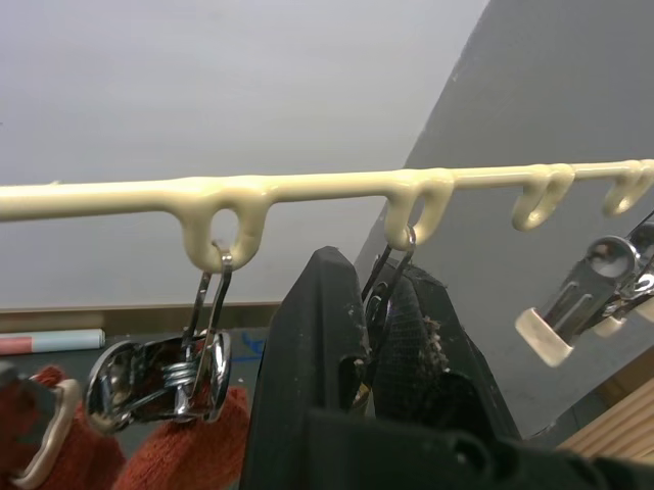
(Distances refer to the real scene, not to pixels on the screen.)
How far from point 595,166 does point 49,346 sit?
967 mm

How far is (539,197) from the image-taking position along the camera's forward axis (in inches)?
4.50

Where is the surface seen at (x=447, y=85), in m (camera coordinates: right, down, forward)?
(0.238, -0.315, 0.802)

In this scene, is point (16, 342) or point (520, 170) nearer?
point (520, 170)

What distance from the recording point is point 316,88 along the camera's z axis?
69.6cm

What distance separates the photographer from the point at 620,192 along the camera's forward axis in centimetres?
14.1

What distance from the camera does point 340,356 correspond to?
0.062 metres

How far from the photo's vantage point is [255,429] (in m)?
0.063

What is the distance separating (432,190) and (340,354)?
4.9 centimetres

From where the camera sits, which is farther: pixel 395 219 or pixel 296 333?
pixel 395 219

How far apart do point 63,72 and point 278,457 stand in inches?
25.80

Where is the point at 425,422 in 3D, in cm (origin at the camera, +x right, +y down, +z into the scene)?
(1.6, 3.0, 6.6)

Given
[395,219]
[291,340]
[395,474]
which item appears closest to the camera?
[395,474]

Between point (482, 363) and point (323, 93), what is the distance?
0.699 m

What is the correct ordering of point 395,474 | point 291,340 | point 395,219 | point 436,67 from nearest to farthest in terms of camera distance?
point 395,474 < point 291,340 < point 395,219 < point 436,67

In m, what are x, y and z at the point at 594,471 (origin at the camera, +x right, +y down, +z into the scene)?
(0.033, 0.029, 0.050)

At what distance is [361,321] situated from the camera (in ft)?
0.226

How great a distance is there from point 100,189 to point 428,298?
0.063 m

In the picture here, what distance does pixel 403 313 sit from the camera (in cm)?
7.9

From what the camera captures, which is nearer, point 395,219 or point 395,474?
point 395,474

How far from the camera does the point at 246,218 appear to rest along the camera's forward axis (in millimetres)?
83

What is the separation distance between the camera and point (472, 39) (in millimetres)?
748
